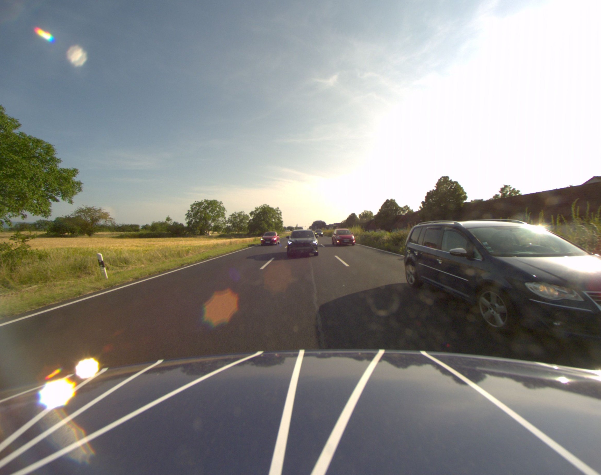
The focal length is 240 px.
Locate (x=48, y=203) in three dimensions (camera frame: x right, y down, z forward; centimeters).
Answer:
(-1955, -268, 1842)

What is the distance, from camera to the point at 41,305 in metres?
5.76

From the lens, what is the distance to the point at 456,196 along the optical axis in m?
40.3

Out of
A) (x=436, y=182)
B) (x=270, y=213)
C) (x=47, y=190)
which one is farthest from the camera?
(x=270, y=213)

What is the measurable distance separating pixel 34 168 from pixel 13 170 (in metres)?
0.97

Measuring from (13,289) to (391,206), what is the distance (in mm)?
74547

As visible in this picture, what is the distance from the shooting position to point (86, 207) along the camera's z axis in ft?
205

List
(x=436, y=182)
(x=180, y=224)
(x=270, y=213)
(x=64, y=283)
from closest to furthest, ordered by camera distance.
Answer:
1. (x=64, y=283)
2. (x=436, y=182)
3. (x=270, y=213)
4. (x=180, y=224)

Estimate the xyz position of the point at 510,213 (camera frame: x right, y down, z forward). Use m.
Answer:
(27.51, -3.18, 30.52)

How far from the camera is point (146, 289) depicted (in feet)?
24.1

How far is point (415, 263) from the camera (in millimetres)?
5717

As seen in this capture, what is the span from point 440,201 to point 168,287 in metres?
44.7

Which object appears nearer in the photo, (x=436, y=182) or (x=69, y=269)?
(x=69, y=269)

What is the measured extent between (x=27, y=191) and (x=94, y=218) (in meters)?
63.7

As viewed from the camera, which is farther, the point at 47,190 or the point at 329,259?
the point at 47,190

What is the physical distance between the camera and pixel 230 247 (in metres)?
23.9

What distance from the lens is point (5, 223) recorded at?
14.6 m

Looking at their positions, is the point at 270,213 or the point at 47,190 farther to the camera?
the point at 270,213

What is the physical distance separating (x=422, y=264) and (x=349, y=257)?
8.33 m

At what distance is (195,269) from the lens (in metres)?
11.0

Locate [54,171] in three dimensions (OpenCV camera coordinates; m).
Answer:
(-17.55, -4.75, 16.90)

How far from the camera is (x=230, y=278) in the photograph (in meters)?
8.62

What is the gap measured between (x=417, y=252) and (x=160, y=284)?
26.2ft
